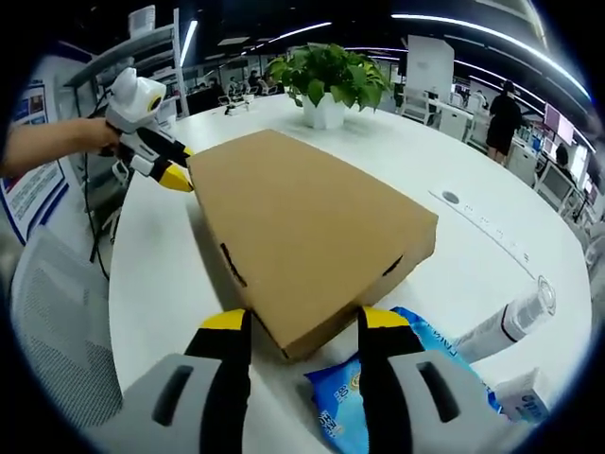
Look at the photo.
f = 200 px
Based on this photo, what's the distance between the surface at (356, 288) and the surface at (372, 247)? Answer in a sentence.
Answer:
From the surface at (356, 288) to the surface at (372, 247) it is 3 cm.
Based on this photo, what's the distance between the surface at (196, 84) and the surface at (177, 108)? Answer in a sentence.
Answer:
From the surface at (196, 84) to the surface at (177, 108) it is 447 cm.
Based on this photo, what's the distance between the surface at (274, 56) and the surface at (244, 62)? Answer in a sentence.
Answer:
From the surface at (274, 56) to the surface at (244, 62) it is 101 cm.
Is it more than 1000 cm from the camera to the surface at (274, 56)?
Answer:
Nope
